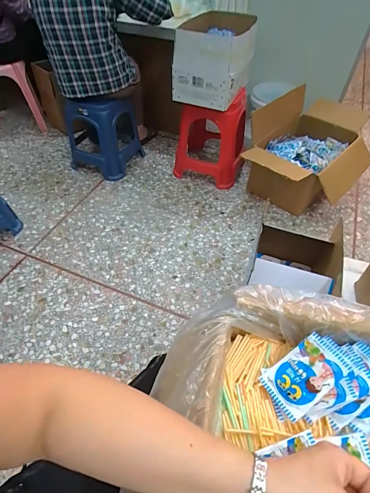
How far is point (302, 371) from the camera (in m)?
0.40
